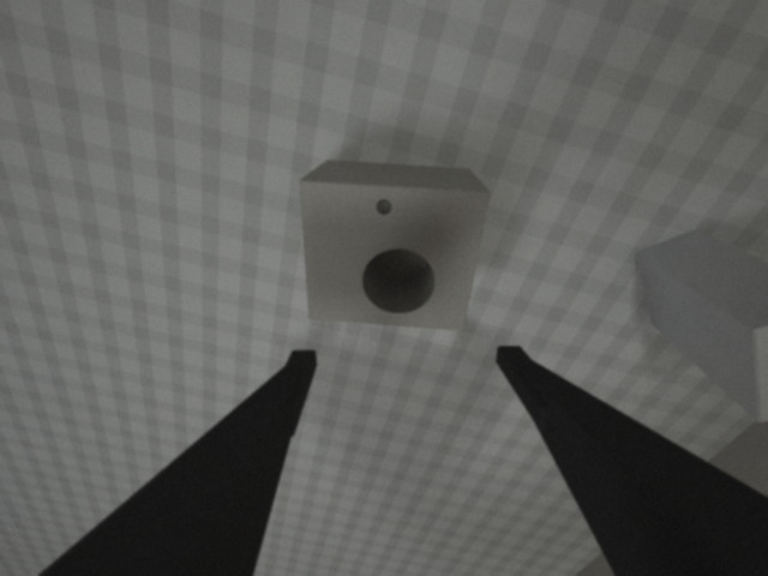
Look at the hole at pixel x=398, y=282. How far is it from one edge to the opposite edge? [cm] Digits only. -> 3.5
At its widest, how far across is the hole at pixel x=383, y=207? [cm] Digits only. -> 0.7
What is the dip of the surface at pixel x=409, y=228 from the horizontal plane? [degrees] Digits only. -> 0
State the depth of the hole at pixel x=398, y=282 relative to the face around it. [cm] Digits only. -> 3.7
